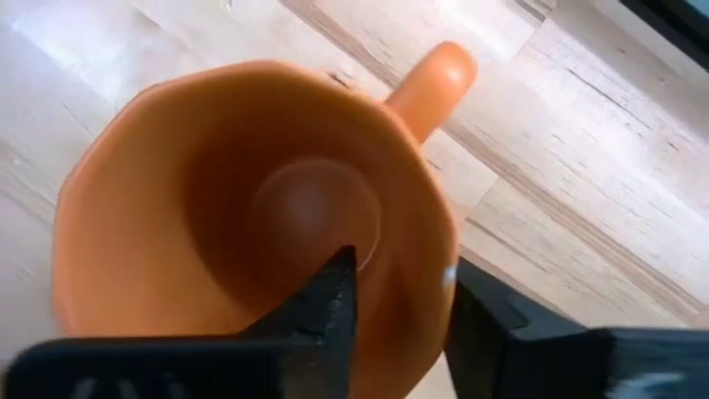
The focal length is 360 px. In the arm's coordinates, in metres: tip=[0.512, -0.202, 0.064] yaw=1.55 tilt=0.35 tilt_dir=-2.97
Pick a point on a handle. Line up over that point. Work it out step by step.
Handle: pixel (432, 89)
Where the gripper would land: (396, 260)
Offset right in the picture ≈ 0.018 m
Offset up in the picture ≈ 0.067 m
Picture right, in the arm's axes = (cos(yaw), sin(yaw)) = (cos(1.55), sin(1.55)) = (0.021, 1.000)
Picture up, in the arm's axes = (-sin(yaw), cos(yaw)) = (-1.000, 0.021)
Move = offset right × picture right + offset up × picture up = 0.018 × (0.021, 1.000) + 0.067 × (-1.000, 0.021) = (-0.067, 0.019) m
New position = tip + move = (0.512, -0.202) + (-0.067, 0.019) = (0.445, -0.183) m
Length of the move = √((-0.067)² + 0.019²) = 0.070 m
Lined up before moving (within 0.02 m)? 0.070 ≥ 0.02, so no
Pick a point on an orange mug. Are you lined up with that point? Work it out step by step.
Orange mug: pixel (252, 170)
Where the gripper would land: (396, 260)
Offset right in the picture ≈ -0.053 m
Offset up in the picture ≈ 0.029 m
Picture right, in the arm's axes = (cos(yaw), sin(yaw)) = (cos(1.55), sin(1.55)) = (0.021, 1.000)
Picture up, in the arm's axes = (-sin(yaw), cos(yaw)) = (-1.000, 0.021)
Move = offset right × picture right + offset up × picture up = -0.053 × (0.021, 1.000) + 0.029 × (-1.000, 0.021) = (-0.030, -0.052) m
New position = tip + move = (0.512, -0.202) + (-0.030, -0.052) = (0.482, -0.254) m
Length of the move = √((-0.030)² + (-0.052)²) = 0.060 m
Lined up (within 0.02 m)? 0.060 ≥ 0.02, so no
